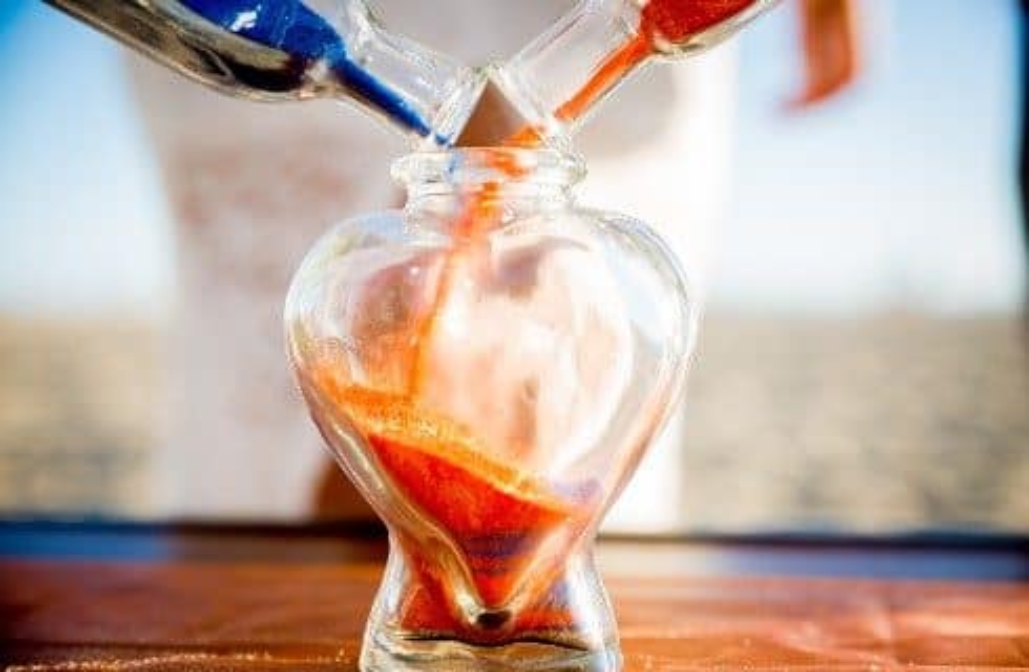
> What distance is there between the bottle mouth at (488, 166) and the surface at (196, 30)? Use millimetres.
87 millimeters.
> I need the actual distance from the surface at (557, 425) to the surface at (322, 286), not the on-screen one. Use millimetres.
76 millimeters.
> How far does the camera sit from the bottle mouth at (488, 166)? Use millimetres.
566 millimeters.
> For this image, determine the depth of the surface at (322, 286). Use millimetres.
568 millimeters.
